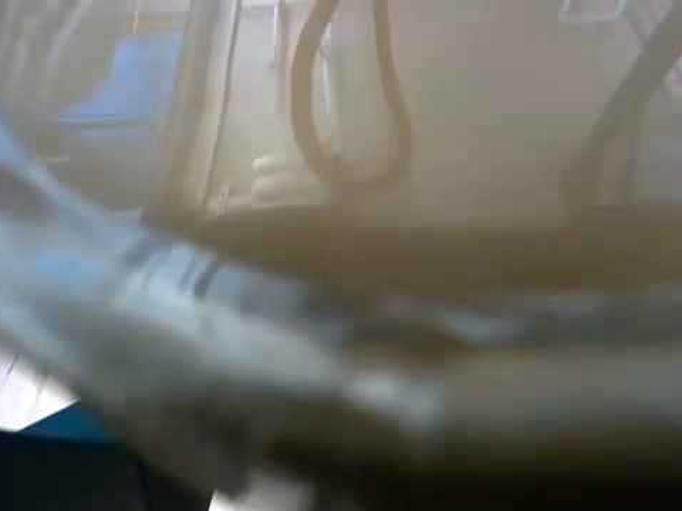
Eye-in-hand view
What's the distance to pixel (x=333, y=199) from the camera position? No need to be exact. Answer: 17 cm.
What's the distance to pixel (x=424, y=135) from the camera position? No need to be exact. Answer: 19 cm.
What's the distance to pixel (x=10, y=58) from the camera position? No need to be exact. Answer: 22 cm.
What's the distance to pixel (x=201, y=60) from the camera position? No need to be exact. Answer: 22 cm.
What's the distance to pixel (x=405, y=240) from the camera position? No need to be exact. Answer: 16 cm.
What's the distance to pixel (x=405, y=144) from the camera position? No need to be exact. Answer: 19 cm.
